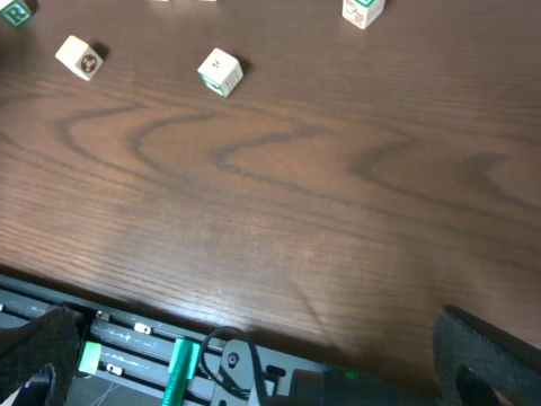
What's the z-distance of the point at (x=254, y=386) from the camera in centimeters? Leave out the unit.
29.0
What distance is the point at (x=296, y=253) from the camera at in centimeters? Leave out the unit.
33.4
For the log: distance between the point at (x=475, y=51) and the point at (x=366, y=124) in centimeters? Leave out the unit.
12.3
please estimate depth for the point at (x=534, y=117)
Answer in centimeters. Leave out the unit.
33.3
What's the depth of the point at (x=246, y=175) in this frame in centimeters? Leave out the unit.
35.7
